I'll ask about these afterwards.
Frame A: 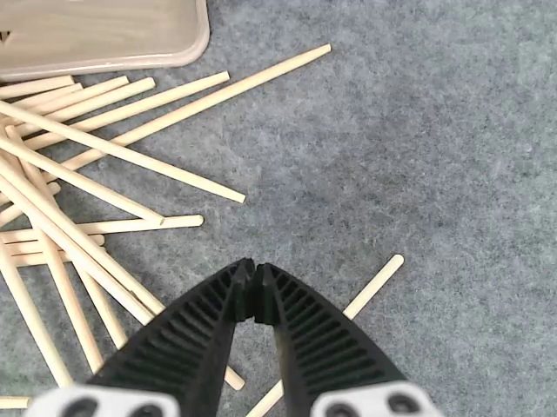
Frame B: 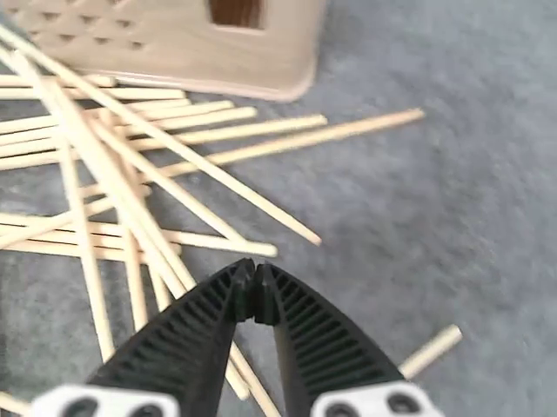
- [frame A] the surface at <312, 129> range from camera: 20.6 centimetres
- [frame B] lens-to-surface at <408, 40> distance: 22.9 centimetres
